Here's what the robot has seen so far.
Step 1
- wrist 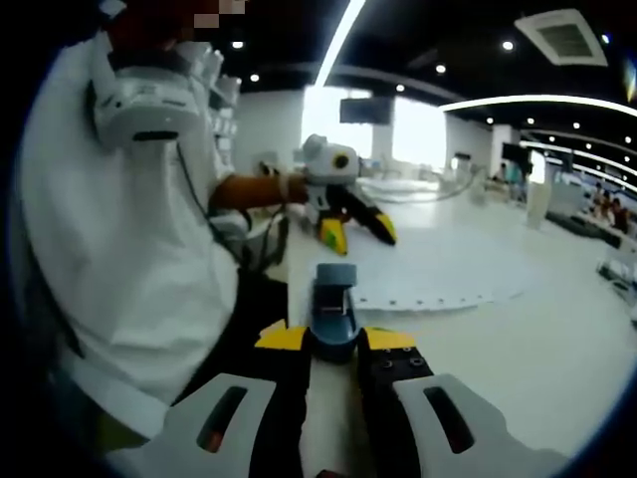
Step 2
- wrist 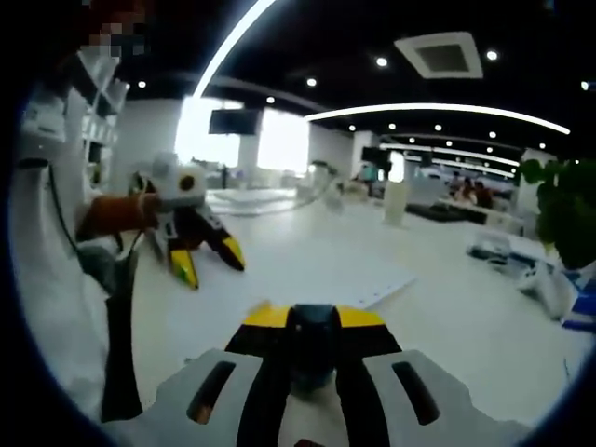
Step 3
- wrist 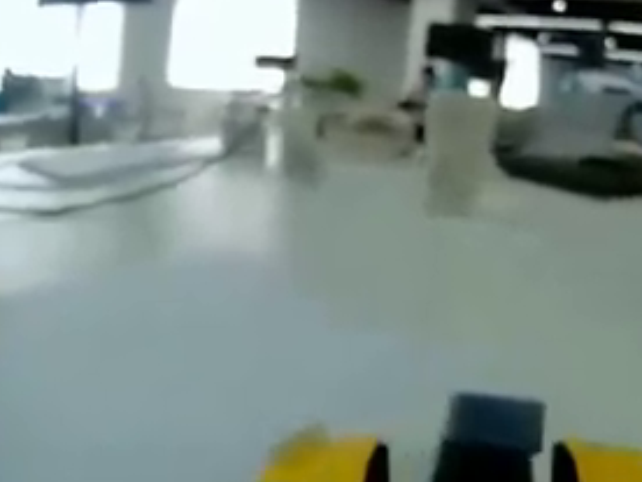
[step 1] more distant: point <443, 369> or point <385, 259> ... point <385, 259>
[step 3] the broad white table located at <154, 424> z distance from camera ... 17.2 cm
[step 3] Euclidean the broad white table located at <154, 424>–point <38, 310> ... 13.3 cm
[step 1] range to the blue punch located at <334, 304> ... 13.1 cm
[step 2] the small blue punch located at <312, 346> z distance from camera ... 8.4 cm
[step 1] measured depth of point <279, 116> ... 400.4 cm
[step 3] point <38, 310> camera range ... 25.4 cm
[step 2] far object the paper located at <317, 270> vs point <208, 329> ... the paper located at <317, 270>
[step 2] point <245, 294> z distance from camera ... 18.7 cm
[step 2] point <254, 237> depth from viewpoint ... 36.0 cm
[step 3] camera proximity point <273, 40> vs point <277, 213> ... point <277, 213>
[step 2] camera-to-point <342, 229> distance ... 46.9 cm
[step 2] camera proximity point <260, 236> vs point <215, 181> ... point <260, 236>
